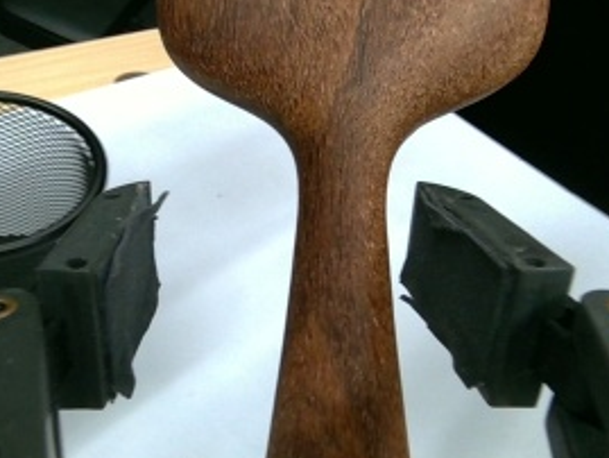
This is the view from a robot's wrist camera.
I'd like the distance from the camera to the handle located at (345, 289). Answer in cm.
9.1 cm
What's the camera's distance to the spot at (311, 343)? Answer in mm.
89 mm
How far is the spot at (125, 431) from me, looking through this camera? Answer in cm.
21.7 cm
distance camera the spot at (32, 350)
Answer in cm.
6.0 cm
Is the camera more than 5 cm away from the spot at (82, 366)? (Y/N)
Y
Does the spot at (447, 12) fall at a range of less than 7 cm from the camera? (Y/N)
N
